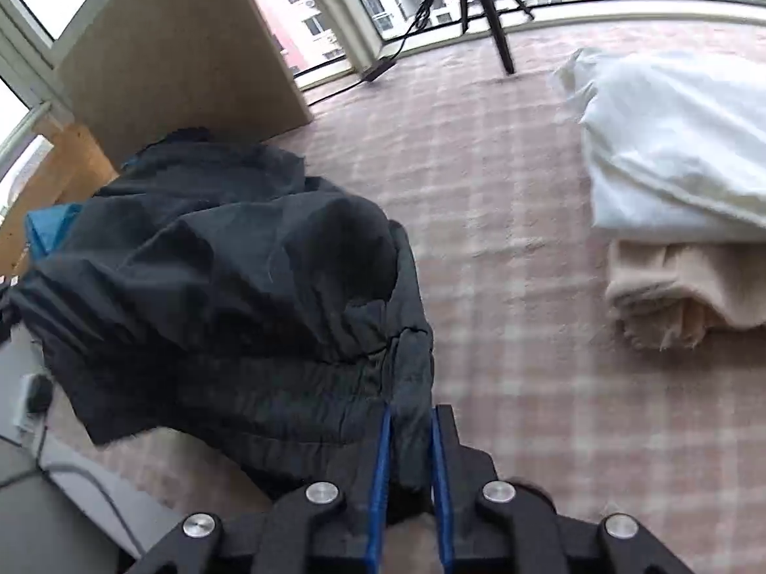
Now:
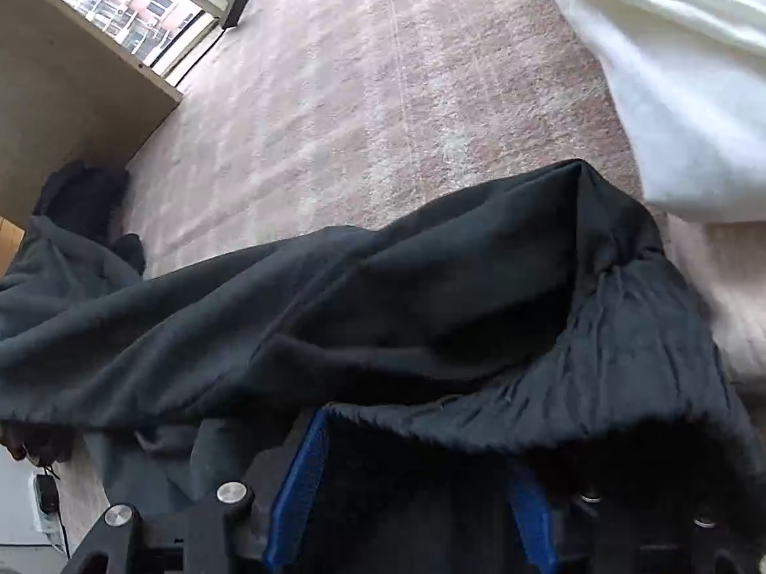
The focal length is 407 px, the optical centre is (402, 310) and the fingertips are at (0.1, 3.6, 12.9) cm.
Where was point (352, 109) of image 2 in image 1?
[464, 174]
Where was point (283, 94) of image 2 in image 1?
[413, 150]
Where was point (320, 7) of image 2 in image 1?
[445, 101]
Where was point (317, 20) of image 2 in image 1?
[442, 109]
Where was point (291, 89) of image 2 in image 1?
[420, 149]
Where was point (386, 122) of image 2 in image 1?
[485, 188]
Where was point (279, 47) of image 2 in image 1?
[411, 117]
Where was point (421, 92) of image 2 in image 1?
[507, 178]
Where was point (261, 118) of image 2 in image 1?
[394, 160]
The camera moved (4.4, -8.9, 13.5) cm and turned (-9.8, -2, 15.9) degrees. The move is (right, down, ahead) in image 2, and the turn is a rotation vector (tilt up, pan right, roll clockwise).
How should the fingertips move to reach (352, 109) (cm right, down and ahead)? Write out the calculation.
Match in image 1: (464, 174)
Lens distortion: too large to triangulate
Estimated depth ~ 16.0 cm
Right of the camera ~ -2.2 cm
Down from the camera ~ -8.7 cm
Offset = (right, down, depth) - fingertips = (-2.2, -8.7, 16.0) - (0.1, 3.6, 12.9) = (-2.3, -12.3, 3.1) cm
Between the fingers? no
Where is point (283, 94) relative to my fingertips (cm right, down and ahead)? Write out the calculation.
Match in image 1: (413, 150)
Lens distortion: too large to triangulate
Estimated depth ~ 19.6 cm
Right of the camera ~ -6.7 cm
Down from the camera ~ -12.0 cm
Offset = (right, down, depth) - fingertips = (-6.7, -12.0, 19.6) - (0.1, 3.6, 12.9) = (-6.8, -15.6, 6.7) cm
Between the fingers? no
